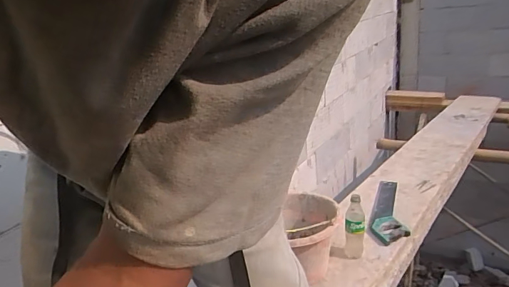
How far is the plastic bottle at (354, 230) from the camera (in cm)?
127.0
